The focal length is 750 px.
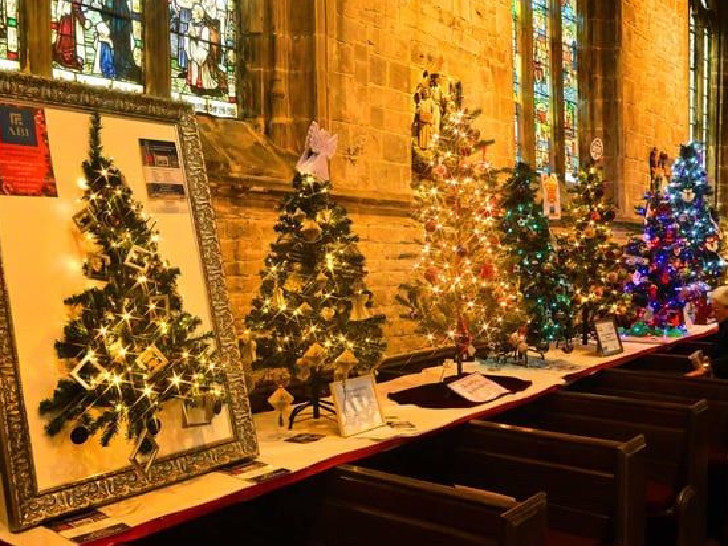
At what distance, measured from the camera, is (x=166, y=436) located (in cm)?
265

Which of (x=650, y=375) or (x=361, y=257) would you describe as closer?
(x=361, y=257)

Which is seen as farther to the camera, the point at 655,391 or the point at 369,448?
the point at 655,391

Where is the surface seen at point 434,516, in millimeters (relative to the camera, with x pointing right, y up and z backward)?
(248, -859, -2646)

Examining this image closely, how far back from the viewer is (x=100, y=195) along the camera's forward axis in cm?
261

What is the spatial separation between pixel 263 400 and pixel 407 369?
1.56 m

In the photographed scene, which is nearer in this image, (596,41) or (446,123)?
(446,123)

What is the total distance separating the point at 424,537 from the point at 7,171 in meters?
1.86

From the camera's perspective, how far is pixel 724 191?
12652 millimetres

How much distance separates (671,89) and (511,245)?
21.3 feet

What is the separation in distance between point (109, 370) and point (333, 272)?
1.28 m

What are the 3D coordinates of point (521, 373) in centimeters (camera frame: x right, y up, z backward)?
(105, -67, -497)

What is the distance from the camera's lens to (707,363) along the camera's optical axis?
5.11 meters

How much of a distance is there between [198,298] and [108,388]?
552mm

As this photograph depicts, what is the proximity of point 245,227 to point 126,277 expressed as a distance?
198 cm

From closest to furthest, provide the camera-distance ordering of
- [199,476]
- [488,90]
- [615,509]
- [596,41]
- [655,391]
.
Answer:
1. [199,476]
2. [615,509]
3. [655,391]
4. [488,90]
5. [596,41]

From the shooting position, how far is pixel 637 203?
31.2 feet

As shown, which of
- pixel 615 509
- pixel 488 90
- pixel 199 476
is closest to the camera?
pixel 199 476

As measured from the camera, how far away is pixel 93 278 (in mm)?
2554

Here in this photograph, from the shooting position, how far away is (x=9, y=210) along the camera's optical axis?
2.41 m

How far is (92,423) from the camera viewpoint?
2401mm

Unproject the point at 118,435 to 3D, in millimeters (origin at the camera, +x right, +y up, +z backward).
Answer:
(-809, -536, -2492)

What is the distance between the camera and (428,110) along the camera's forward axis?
612cm
